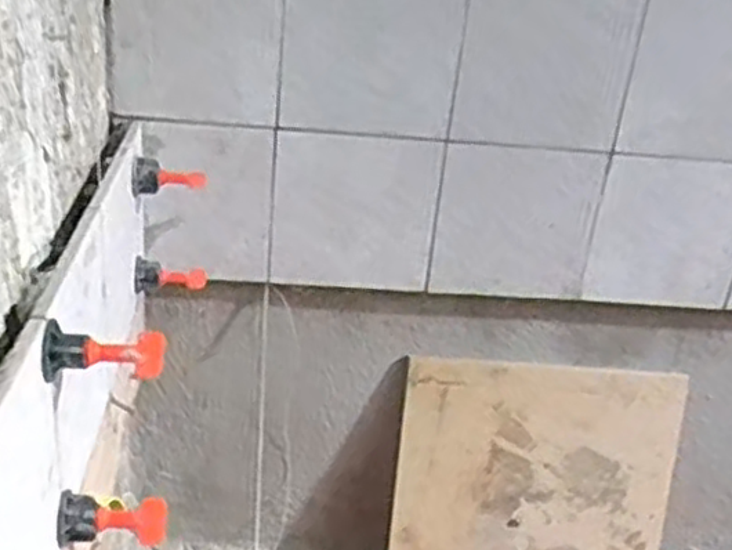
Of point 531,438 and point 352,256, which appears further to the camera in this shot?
point 531,438

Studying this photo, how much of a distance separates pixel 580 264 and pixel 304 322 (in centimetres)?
27.1

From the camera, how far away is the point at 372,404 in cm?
93.1

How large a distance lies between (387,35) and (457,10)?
6.0 cm

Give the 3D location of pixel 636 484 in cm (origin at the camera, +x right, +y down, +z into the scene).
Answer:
(29.1, 22.6, 96.3)

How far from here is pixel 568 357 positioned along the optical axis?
37.09 inches

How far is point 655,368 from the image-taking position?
94.0 cm

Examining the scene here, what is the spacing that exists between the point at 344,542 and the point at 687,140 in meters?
0.54

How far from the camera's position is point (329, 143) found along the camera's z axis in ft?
2.61

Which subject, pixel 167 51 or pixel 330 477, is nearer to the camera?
pixel 167 51

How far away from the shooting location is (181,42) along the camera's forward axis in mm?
734

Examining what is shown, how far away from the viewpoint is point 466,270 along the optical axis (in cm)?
85.3

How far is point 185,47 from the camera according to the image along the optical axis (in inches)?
28.99

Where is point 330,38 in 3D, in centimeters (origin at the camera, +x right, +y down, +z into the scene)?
(-2.9, -19.5, 75.2)

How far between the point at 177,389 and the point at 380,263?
25.0cm

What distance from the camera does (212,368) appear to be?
2.942ft

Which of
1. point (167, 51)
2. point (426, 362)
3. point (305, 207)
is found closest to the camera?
point (167, 51)

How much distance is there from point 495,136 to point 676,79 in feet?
0.53

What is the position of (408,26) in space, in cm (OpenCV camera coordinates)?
(3.4, -20.3, 75.0)

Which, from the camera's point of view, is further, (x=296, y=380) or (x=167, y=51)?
(x=296, y=380)

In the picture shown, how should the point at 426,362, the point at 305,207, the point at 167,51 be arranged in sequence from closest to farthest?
the point at 167,51 → the point at 305,207 → the point at 426,362

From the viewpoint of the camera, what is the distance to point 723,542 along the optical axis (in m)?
1.05

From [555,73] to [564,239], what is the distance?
153 mm
